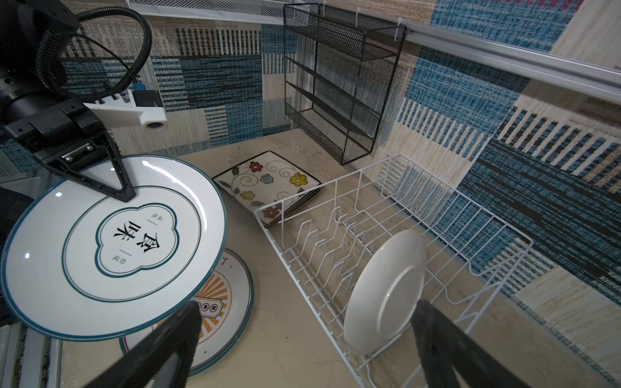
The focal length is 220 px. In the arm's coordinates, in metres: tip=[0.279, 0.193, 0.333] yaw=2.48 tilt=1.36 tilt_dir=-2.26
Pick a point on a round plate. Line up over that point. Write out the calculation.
Round plate: pixel (104, 262)
Where the gripper would land: below the image
Offset right in the image ≈ -0.211 m
Offset up in the image ≈ 0.100 m
Image right, in the arm's axes = (cos(yaw), sin(yaw)) = (cos(2.48), sin(2.48)) = (-0.789, 0.614)
Image up, in the arm's axes = (-sin(yaw), cos(yaw)) = (-0.614, -0.789)
Move = offset right * image right + offset up * image up = -0.211 * (-0.789, 0.614) + 0.100 * (-0.614, -0.789) = (0.105, -0.208) m
Goal = tip + move = (0.279, 0.193) + (0.105, -0.208) = (0.384, -0.015) m
Length of the move = sqrt(0.105^2 + (-0.208)^2) = 0.233 m
Lined up before moving (within 0.02 m)? 0.233 >= 0.02, so no
